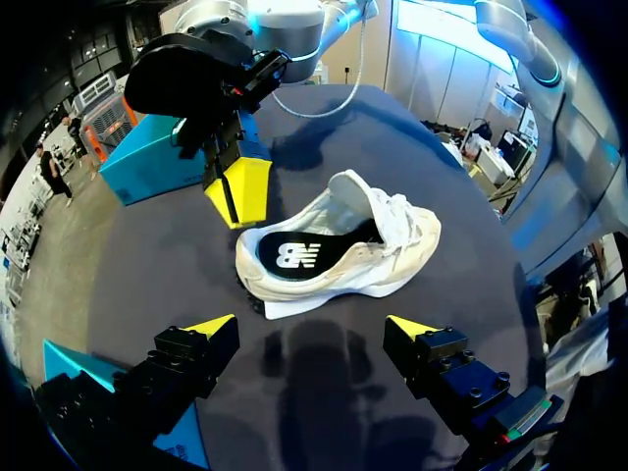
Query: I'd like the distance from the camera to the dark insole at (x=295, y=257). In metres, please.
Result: 0.225 m.
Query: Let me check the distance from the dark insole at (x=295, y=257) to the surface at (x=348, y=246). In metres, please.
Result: 0.070 m.
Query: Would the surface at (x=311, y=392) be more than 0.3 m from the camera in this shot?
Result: No.
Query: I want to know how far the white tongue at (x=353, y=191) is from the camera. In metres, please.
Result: 0.196 m.
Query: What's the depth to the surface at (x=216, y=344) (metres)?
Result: 0.075 m.
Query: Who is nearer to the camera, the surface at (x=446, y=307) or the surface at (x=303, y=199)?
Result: The surface at (x=446, y=307).
